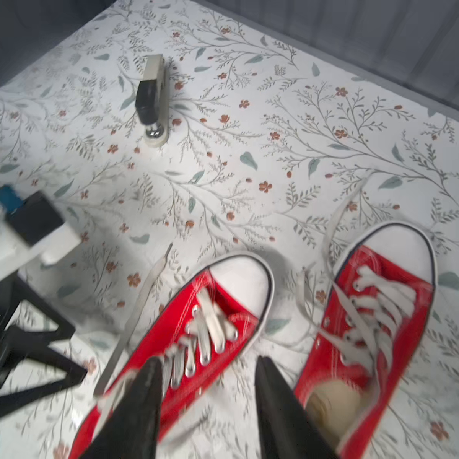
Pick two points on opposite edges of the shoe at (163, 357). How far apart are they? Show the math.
Real size ≈ 7.3 cm
Endpoints: (143, 338), (202, 393)
Size in the image = √((202 - 143)² + (393 - 338)²) = 81 px
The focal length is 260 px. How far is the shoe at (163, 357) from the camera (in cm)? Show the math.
Depth = focal length × real size / size in the image = 260 × 7.3 / 81 = 23.4 cm
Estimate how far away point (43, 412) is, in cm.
26.6
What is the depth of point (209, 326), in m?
0.232
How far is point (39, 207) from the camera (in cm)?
18.7
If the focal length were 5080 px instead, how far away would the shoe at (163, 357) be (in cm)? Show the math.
Depth = focal length × real size / size in the image = 5080 × 7.3 / 81 = 457.8 cm
